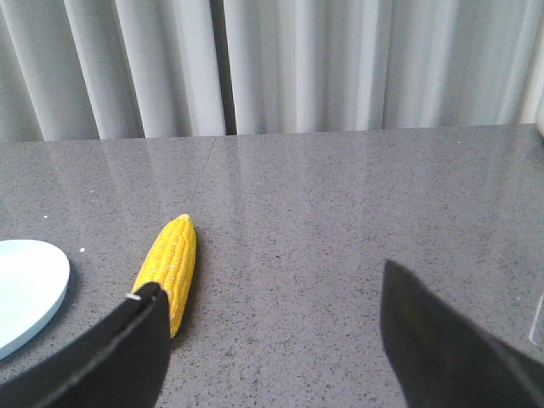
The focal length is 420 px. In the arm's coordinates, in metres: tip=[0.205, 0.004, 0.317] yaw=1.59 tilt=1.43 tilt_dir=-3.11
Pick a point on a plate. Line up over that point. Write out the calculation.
Plate: pixel (35, 268)
Where the gripper would land: below the image
Offset right in the image: about -0.280 m
Offset up in the image: about 0.279 m
Image right, in the arm's axes = (cos(yaw), sin(yaw)) = (cos(1.59), sin(1.59)) = (-0.019, 1.000)
Image up, in the arm's axes = (-sin(yaw), cos(yaw)) = (-1.000, -0.019)
Move = offset right * image right + offset up * image up = -0.280 * (-0.019, 1.000) + 0.279 * (-1.000, -0.019) = (-0.274, -0.285) m
Goal = tip + move = (0.205, 0.004) + (-0.274, -0.285) = (-0.069, -0.281) m
Length of the move = sqrt((-0.274)^2 + (-0.285)^2) = 0.395 m
Lined up already (within 0.02 m)? 0.395 >= 0.02, so no
